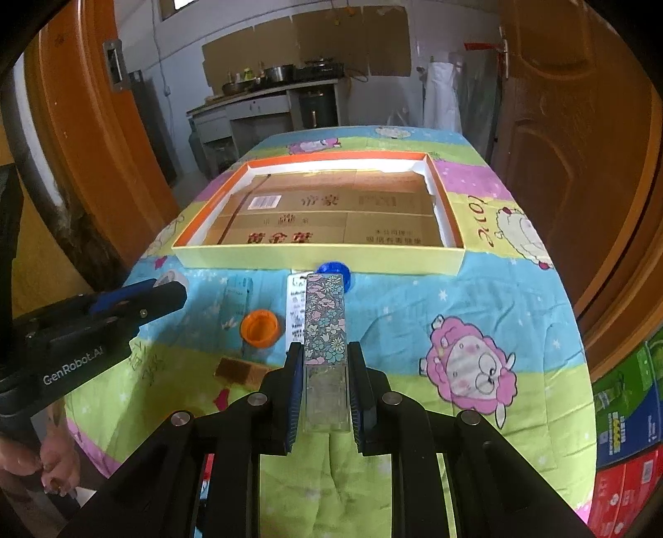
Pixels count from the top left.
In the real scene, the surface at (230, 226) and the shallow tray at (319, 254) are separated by 15 cm, point to point.
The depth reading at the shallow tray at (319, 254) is 22 cm.
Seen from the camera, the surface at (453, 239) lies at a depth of 22 cm.
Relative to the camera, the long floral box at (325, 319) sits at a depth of 12 cm.
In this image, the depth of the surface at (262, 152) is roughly 53 cm.
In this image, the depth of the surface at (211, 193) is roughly 40 cm.
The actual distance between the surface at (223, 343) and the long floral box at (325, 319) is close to 12 cm.
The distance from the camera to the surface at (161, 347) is 20 cm.
